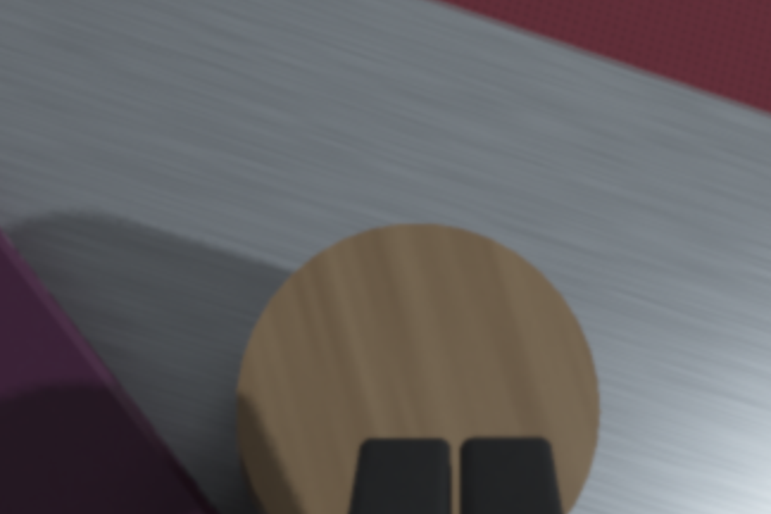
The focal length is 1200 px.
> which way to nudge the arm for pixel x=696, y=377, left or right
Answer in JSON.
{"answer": "right"}
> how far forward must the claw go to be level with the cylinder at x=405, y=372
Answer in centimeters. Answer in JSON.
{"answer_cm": 2.9}
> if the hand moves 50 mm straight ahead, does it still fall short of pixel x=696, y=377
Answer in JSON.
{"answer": true}
